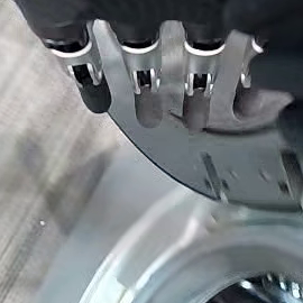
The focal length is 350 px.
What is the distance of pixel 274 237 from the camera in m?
0.272

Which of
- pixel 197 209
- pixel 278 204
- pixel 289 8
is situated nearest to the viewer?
pixel 289 8

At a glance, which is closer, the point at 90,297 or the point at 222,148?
the point at 222,148

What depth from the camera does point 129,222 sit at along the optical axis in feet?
1.399

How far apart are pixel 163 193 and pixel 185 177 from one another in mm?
65

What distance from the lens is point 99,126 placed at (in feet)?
2.030

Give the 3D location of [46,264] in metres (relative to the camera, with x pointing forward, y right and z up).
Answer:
(0.579, -0.169, -0.184)

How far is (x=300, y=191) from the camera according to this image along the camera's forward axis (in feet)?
0.780

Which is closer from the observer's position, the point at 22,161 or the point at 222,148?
the point at 222,148

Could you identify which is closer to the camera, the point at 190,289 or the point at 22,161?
the point at 190,289

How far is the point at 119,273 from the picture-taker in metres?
0.391

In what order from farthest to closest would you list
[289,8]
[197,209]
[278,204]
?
1. [197,209]
2. [278,204]
3. [289,8]

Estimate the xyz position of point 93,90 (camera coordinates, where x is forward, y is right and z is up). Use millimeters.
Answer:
(161, -26, 27)

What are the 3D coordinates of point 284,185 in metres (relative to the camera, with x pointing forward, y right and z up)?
(0.249, 0.097, -0.025)

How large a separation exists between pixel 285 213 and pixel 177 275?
0.140 metres

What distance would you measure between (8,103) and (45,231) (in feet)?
0.684

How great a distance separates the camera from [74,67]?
0.475ft

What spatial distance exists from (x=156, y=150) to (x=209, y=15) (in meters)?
0.272

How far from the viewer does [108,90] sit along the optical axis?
0.561ft

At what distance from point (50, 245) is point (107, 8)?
554 millimetres

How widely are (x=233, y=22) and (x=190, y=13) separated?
14mm

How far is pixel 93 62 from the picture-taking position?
14.3cm

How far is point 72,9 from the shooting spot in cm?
8.7
